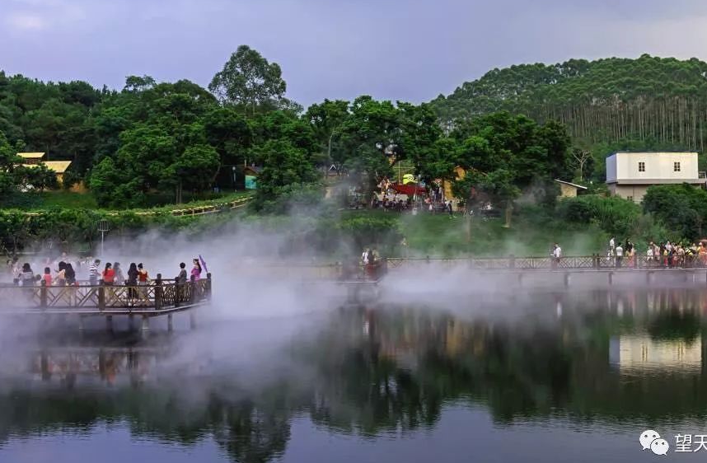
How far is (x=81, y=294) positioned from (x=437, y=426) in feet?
45.7

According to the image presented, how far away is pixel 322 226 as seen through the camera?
49218 millimetres

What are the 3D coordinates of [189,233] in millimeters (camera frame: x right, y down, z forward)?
(-10169, 125, 51246)

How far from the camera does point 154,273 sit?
3759 cm

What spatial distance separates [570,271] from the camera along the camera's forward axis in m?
43.6

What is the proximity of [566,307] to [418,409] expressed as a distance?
1793 centimetres

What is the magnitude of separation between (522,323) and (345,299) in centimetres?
996

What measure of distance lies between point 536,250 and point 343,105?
2679 cm

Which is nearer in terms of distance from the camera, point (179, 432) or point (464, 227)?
point (179, 432)

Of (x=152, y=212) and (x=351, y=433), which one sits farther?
(x=152, y=212)

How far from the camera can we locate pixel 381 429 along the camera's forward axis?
15563 millimetres

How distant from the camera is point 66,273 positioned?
92.7ft

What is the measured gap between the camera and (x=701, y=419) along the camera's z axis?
619 inches

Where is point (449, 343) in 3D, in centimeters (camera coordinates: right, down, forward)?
(285, 334, 2452)

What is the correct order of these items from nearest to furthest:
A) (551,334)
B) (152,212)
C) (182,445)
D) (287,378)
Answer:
1. (182,445)
2. (287,378)
3. (551,334)
4. (152,212)

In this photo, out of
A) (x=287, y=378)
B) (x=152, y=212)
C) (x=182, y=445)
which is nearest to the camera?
(x=182, y=445)

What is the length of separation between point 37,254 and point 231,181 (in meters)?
26.9

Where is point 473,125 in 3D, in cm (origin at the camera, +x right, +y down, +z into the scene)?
(1048, -926, 7194)

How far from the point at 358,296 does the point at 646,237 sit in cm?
2718

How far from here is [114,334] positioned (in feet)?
87.7

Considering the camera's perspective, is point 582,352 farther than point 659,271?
No

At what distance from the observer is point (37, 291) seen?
2552cm

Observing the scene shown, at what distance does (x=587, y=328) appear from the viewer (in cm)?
2723
